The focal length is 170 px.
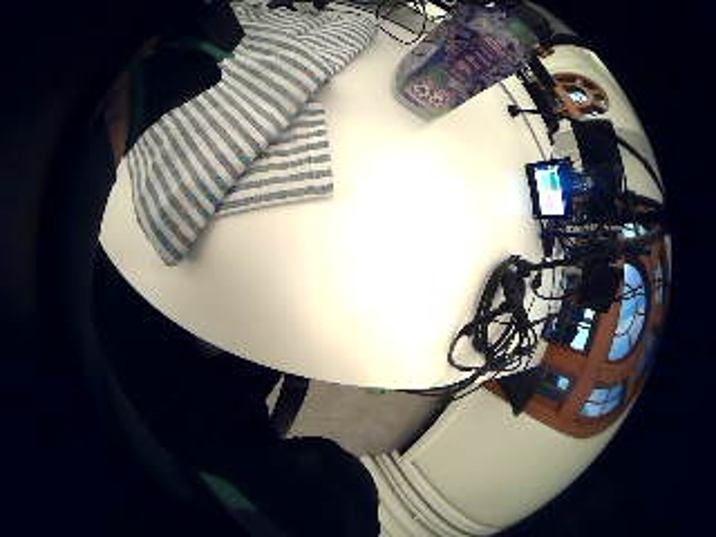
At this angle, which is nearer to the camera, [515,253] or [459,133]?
[459,133]

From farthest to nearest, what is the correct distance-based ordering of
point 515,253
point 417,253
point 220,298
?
point 515,253 > point 417,253 > point 220,298

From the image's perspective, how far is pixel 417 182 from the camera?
0.144m

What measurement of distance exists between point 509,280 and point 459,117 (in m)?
0.230

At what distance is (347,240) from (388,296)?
6.0 centimetres

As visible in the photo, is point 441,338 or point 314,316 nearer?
point 314,316

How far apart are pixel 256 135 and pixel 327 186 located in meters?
0.063

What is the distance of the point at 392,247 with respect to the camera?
14.1 centimetres

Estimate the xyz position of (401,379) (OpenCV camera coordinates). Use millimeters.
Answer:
(45, 141, 168)

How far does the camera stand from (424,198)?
148 millimetres

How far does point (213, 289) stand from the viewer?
0.102 m

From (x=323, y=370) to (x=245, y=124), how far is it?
204mm

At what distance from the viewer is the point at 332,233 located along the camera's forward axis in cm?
12.3

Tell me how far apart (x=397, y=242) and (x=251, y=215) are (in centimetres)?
11.8

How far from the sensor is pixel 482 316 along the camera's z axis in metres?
0.173

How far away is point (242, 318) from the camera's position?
109mm

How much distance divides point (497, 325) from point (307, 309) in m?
0.294

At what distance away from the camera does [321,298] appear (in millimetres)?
125

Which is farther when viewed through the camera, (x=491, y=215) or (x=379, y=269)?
(x=491, y=215)

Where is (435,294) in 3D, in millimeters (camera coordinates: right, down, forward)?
(74, 37, 165)

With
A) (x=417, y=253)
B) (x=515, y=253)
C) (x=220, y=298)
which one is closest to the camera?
(x=220, y=298)

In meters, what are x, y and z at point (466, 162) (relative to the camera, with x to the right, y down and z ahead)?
(0.127, -0.119, 0.169)

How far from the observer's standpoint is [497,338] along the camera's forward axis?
0.223 meters
